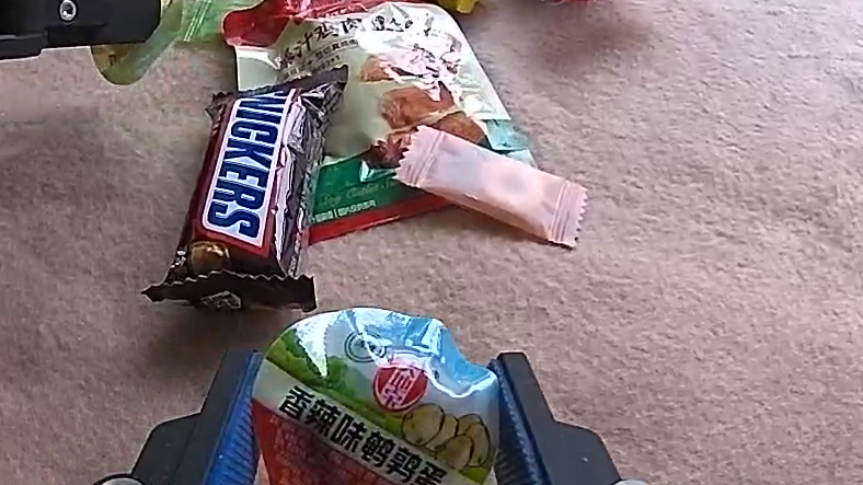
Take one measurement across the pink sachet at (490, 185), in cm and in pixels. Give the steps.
Physical size ≈ 5.0 cm
Edges: (404, 150), (581, 222)
Size in the image = √((581 - 404)² + (222 - 150)²) = 191 px
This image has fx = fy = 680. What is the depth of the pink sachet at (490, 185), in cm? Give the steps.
Distance from the camera = focal length × physical size / size in the image = 680 × 5.0 / 191 = 17.8 cm
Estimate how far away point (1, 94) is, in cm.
21.9
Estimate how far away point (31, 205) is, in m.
0.184
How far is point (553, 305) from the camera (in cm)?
15.4
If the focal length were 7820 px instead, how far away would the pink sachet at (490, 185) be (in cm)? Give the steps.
Distance from the camera = focal length × physical size / size in the image = 7820 × 5.0 / 191 = 204.7 cm
